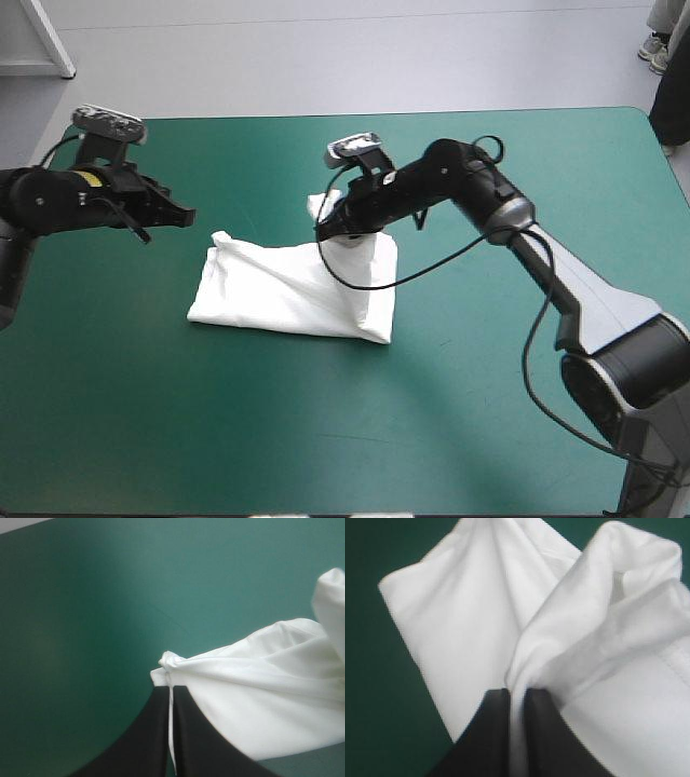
Tell me how far into the scene point [368, 738] sits, measured from the camera. No need to be exact.
328 millimeters

Next, the distance between point [393, 655] and point [492, 745]. No need to be exact.
267 millimeters

does point [412, 524] exceed 900 millimeters in distance from the camera
Yes or no?
no

